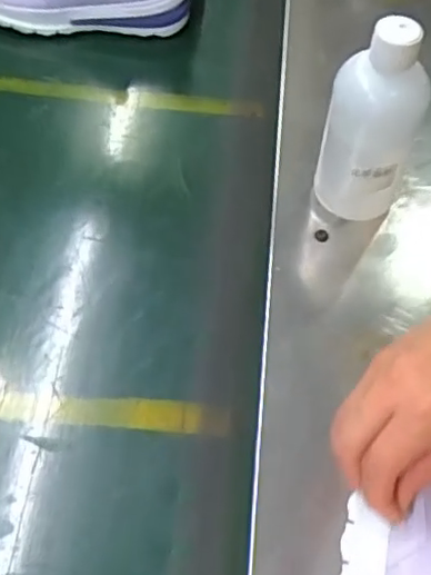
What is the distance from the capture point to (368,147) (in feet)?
1.706

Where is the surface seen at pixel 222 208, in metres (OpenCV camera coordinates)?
(0.008, -0.075, 0.639)

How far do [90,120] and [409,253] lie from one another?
37.0cm

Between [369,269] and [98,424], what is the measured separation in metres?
0.263

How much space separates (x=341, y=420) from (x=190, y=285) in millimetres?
274

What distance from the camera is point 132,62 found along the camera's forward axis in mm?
802

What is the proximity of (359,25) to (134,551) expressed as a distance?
0.673 meters

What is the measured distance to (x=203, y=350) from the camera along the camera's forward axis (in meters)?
0.558

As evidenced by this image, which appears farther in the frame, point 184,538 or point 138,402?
point 138,402

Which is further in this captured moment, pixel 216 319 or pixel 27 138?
pixel 27 138

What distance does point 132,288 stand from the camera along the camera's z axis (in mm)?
593

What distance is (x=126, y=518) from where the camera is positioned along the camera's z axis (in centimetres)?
48.1

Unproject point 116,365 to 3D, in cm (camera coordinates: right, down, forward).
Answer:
(-7.9, 6.2, 54.7)

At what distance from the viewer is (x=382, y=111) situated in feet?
1.628

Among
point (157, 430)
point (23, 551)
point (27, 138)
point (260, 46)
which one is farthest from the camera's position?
point (260, 46)

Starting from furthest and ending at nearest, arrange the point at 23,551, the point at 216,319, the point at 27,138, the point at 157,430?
the point at 27,138 > the point at 216,319 > the point at 157,430 > the point at 23,551

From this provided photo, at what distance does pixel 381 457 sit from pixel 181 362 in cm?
24.9

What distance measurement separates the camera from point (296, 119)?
2.113 feet

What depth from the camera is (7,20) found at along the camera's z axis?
2.481 ft

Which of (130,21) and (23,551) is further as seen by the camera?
(130,21)

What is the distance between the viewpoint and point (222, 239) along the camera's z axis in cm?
62.3

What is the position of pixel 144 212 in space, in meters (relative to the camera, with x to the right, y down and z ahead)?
(-0.064, -0.068, 0.623)

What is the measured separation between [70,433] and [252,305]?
7.29 inches
